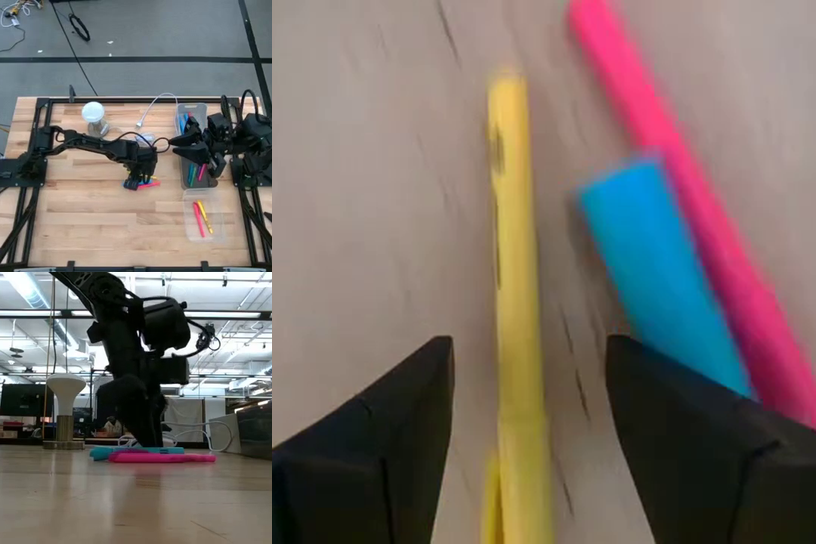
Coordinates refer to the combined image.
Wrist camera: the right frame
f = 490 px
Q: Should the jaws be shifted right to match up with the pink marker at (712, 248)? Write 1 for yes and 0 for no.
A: 1
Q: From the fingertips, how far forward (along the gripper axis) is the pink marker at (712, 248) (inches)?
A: Something like 0.2 inches.
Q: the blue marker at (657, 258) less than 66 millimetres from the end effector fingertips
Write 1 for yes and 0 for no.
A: 1
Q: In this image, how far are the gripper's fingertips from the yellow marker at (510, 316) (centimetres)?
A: That's about 1.3 centimetres.
